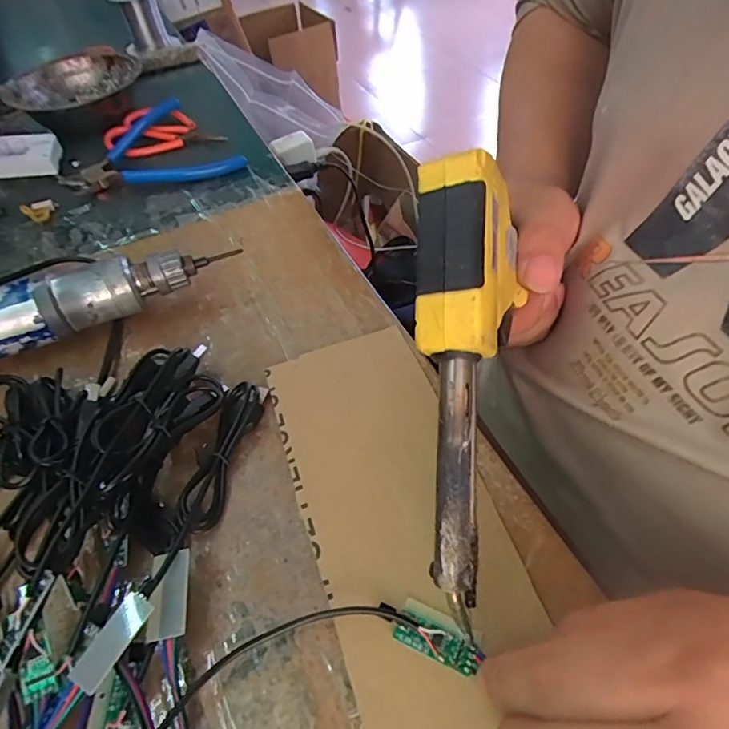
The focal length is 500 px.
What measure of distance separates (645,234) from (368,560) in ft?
0.661

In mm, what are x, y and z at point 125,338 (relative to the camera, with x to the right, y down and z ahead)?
(-152, -17, 316)

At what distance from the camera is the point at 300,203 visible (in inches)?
15.57

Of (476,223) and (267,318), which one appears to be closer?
(476,223)

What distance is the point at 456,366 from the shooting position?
0.191m

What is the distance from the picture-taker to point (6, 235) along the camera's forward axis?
399 mm

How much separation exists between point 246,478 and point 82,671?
0.099m

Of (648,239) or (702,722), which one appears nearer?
(702,722)

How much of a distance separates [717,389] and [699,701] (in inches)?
4.92

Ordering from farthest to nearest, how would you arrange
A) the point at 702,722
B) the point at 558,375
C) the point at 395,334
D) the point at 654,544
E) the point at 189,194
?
the point at 189,194 → the point at 395,334 → the point at 558,375 → the point at 654,544 → the point at 702,722

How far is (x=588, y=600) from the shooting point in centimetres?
20.9

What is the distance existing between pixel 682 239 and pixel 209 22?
1.517 metres

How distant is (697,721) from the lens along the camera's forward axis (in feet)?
0.396

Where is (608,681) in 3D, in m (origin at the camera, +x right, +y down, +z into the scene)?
(0.067, 0.087, 0.136)

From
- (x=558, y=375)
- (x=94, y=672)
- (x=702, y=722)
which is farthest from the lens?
(x=558, y=375)

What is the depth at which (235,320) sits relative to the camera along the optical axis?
1.056 ft

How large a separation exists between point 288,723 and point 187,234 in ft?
1.062

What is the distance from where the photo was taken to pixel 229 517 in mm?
241

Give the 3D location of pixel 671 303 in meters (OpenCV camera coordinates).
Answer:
(0.136, -0.027, 0.220)

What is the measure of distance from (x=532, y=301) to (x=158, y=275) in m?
0.224

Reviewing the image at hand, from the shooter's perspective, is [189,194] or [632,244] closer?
[632,244]

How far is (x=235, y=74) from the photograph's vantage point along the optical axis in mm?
594

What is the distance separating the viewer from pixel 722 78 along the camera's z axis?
19.1cm
